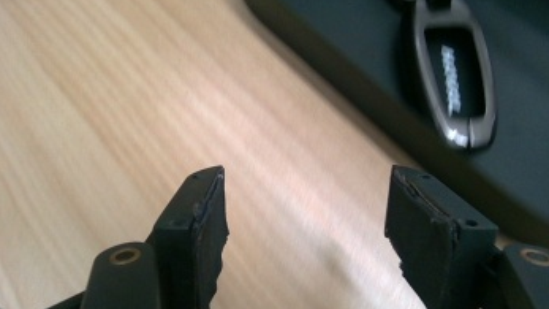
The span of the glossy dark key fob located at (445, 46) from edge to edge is 4 cm.
